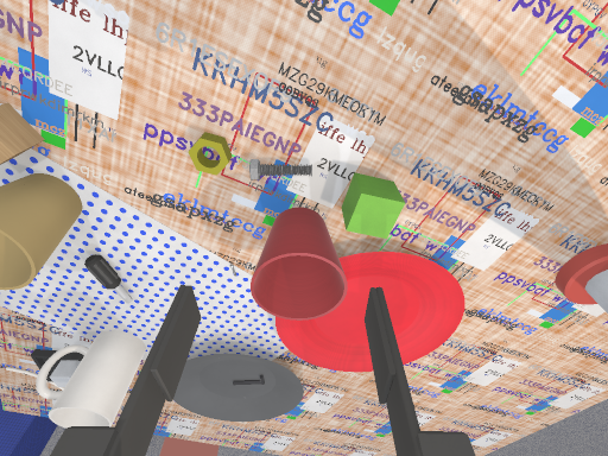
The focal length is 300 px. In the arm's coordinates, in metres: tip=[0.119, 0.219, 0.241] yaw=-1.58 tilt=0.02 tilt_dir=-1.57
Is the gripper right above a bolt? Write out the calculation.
Bolt: at (276, 170)
Going straight down, the gripper lands at: (291, 144)
Offset right in the picture: about -0.016 m
Offset up in the picture: about -0.020 m
Picture right, in the arm's axes = (cos(yaw), sin(yaw)) = (cos(-1.58), sin(-1.58)) = (-0.009, -1.000)
Picture up, in the arm's axes = (-sin(yaw), cos(yaw)) = (1.000, -0.009)
Move = offset right * picture right + offset up * picture up = -0.016 * (-0.009, -1.000) + (-0.020) * (1.000, -0.009) = (-0.020, 0.016) m
Target = tip + move = (0.119, 0.219) + (-0.020, 0.016) = (0.099, 0.235) m
Length of the move = sqrt((-0.020)^2 + 0.016^2) = 0.026 m
Lined up (within 0.02 m)? 0.026 >= 0.02, so no
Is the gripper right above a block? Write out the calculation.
Block: at (372, 206)
Going straight down, the gripper lands at: (291, 144)
Offset right in the picture: about 0.073 m
Offset up in the picture: about -0.042 m
Picture right, in the arm's axes = (cos(yaw), sin(yaw)) = (cos(-1.58), sin(-1.58)) = (-0.009, -1.000)
Picture up, in the arm's axes = (-sin(yaw), cos(yaw)) = (1.000, -0.009)
Move = offset right * picture right + offset up * picture up = 0.073 * (-0.009, -1.000) + (-0.042) * (1.000, -0.009) = (-0.043, -0.073) m
Target = tip + move = (0.119, 0.219) + (-0.043, -0.073) = (0.076, 0.146) m
Length of the move = sqrt((-0.043)^2 + (-0.073)^2) = 0.085 m
Lined up (within 0.02 m)? 0.085 >= 0.02, so no
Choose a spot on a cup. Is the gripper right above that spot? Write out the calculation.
Cup: at (298, 276)
Going straight down, the gripper lands at: (291, 144)
Offset right in the picture: about 0.005 m
Offset up in the picture: about -0.133 m
Picture right, in the arm's axes = (cos(yaw), sin(yaw)) = (cos(-1.58), sin(-1.58)) = (-0.009, -1.000)
Picture up, in the arm's axes = (-sin(yaw), cos(yaw)) = (1.000, -0.009)
Move = offset right * picture right + offset up * picture up = 0.005 * (-0.009, -1.000) + (-0.133) * (1.000, -0.009) = (-0.133, -0.004) m
Target = tip + move = (0.119, 0.219) + (-0.133, -0.004) = (-0.014, 0.215) m
Length of the move = sqrt((-0.133)^2 + (-0.004)^2) = 0.133 m
Lined up (within 0.02 m)? 0.133 >= 0.02, so no
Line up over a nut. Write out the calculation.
Nut: at (203, 159)
Going straight down, the gripper lands at: (291, 144)
Offset right in the picture: about -0.084 m
Offset up in the picture: about -0.012 m
Picture right, in the arm's axes = (cos(yaw), sin(yaw)) = (cos(-1.58), sin(-1.58)) = (-0.009, -1.000)
Picture up, in the arm's axes = (-sin(yaw), cos(yaw)) = (1.000, -0.009)
Move = offset right * picture right + offset up * picture up = -0.084 * (-0.009, -1.000) + (-0.012) * (1.000, -0.009) = (-0.011, 0.084) m
Target = tip + move = (0.119, 0.219) + (-0.011, 0.084) = (0.108, 0.303) m
Length of the move = sqrt((-0.011)^2 + 0.084^2) = 0.085 m
Lined up already (within 0.02 m)? 0.085 >= 0.02, so no
